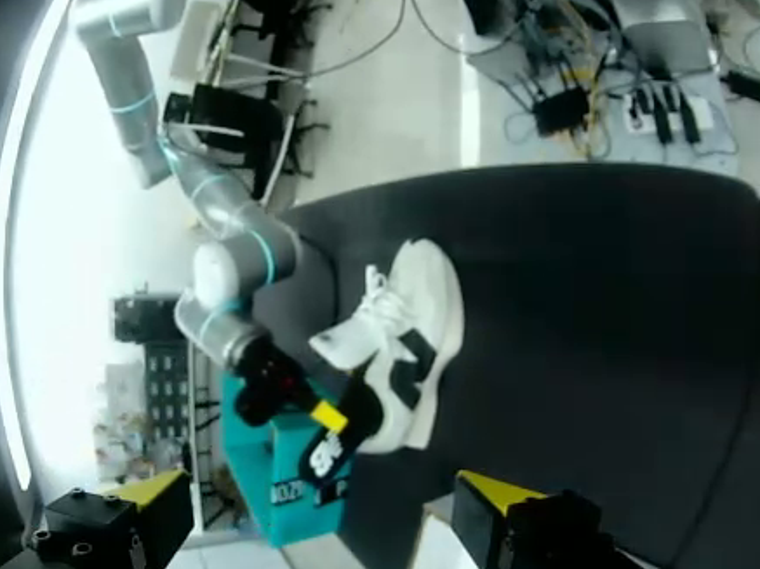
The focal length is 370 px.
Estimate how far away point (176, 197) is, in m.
2.90
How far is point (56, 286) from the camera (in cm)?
255.1
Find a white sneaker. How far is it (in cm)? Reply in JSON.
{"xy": [406, 324], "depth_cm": 43.9}
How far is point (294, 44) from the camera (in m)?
2.71
